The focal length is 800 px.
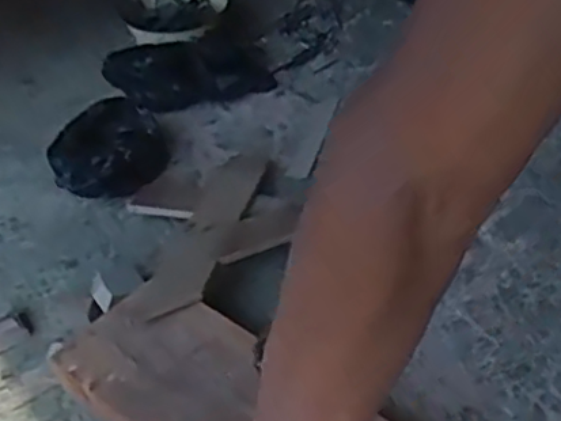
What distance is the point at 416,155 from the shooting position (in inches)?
12.71

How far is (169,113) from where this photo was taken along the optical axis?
124.1 cm

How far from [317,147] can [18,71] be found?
0.54 m

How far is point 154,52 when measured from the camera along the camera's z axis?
1269 mm

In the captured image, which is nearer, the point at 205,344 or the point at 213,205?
the point at 205,344

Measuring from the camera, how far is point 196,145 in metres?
1.20

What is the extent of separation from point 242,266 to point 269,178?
0.723 ft

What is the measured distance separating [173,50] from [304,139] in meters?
0.28

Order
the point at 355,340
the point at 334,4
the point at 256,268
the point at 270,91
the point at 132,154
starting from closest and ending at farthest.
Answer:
the point at 355,340 → the point at 256,268 → the point at 132,154 → the point at 270,91 → the point at 334,4

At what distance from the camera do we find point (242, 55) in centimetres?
134.0

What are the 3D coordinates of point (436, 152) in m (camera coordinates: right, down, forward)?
(0.062, -0.023, 0.315)

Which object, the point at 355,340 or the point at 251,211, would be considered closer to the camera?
the point at 355,340

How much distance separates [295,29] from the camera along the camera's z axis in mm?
1441

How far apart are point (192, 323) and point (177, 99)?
505mm

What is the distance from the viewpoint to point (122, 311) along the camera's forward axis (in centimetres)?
86.9

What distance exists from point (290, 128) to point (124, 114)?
245 millimetres

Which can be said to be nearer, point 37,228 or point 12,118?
point 37,228

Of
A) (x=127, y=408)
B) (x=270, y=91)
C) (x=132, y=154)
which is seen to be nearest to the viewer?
(x=127, y=408)

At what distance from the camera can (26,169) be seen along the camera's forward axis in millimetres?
1173

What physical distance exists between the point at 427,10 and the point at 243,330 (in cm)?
58.0

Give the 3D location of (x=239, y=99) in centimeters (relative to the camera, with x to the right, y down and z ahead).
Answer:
(-6.5, -17.7, 128.0)

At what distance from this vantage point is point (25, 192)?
113.7cm

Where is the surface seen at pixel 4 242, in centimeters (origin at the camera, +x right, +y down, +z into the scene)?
(-36.6, 4.3, 108.4)
